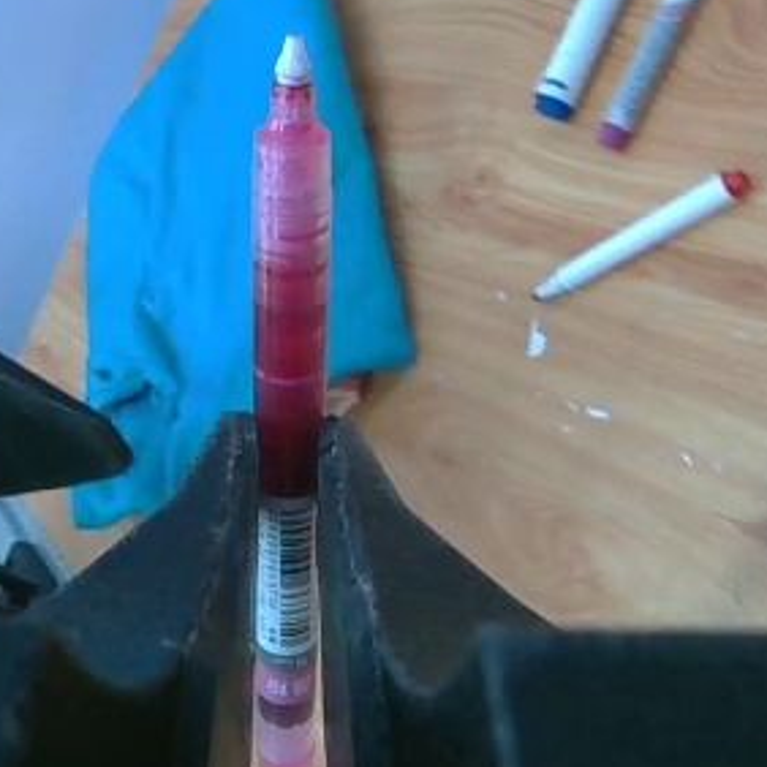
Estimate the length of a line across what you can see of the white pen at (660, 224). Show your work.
Physical size ~ 8.4 cm
Endpoints: (533, 295), (747, 176)
Size in the image = sqrt((747 - 533)**2 + (295 - 176)**2) = 245 px
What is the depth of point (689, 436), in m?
0.319
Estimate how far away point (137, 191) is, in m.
0.624
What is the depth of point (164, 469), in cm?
49.7
